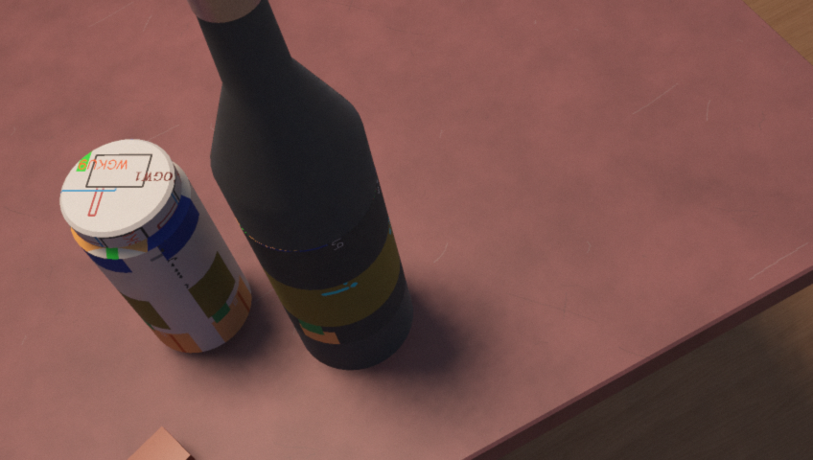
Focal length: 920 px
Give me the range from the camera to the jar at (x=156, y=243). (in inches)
19.3 in.

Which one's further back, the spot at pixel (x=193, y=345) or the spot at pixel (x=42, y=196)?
The spot at pixel (x=42, y=196).

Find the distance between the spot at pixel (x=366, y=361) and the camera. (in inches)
22.4 in.

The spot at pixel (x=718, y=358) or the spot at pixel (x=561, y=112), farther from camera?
The spot at pixel (x=718, y=358).

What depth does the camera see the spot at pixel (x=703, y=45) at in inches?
26.7 in.

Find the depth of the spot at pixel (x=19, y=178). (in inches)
27.4 in.

